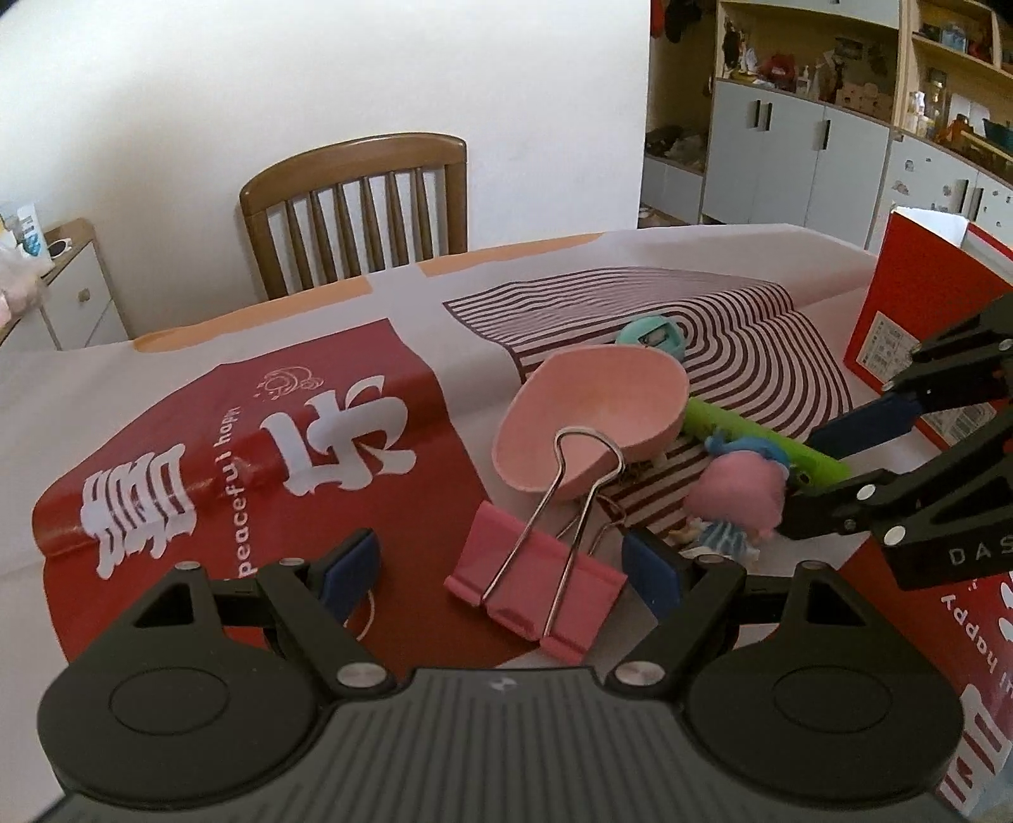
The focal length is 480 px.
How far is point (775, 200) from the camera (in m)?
1.80
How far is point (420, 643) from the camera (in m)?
0.13
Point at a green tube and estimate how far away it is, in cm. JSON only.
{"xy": [704, 418], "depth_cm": 18.8}
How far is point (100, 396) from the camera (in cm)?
22.9
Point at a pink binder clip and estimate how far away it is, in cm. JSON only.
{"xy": [554, 596], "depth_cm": 13.1}
